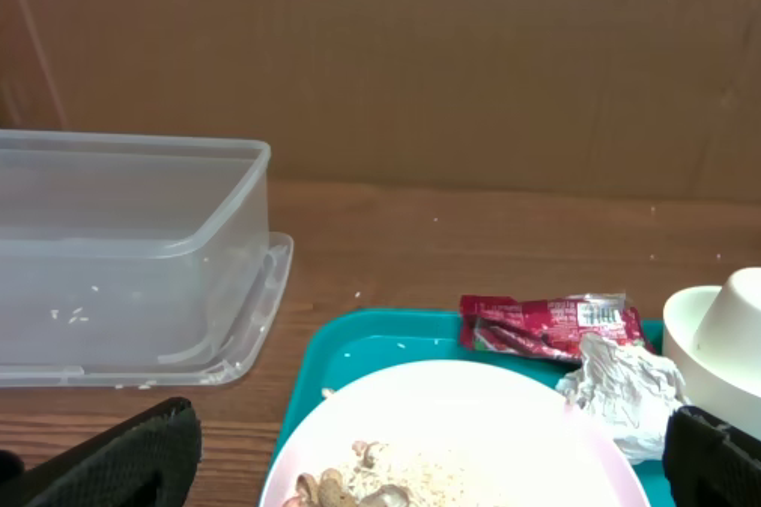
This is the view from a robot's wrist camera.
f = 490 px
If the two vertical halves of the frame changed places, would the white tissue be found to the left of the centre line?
Yes
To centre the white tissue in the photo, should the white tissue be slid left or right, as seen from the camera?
Left
